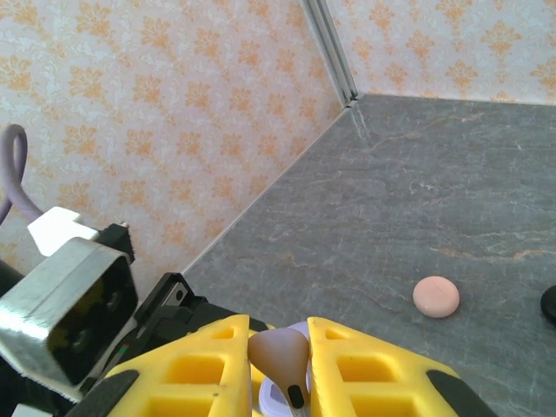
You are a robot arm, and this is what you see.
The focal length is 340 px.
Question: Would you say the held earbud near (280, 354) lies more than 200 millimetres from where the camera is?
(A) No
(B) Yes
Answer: A

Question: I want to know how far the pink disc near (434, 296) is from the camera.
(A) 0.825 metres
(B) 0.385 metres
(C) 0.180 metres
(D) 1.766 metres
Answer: B

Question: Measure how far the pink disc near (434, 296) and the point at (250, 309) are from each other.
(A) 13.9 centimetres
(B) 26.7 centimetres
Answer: B

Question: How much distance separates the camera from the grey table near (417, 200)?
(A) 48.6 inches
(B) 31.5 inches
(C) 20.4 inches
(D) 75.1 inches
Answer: C

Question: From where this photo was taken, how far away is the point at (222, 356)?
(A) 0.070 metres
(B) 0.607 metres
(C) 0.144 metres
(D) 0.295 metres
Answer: A

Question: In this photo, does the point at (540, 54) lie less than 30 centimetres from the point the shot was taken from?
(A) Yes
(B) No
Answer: B

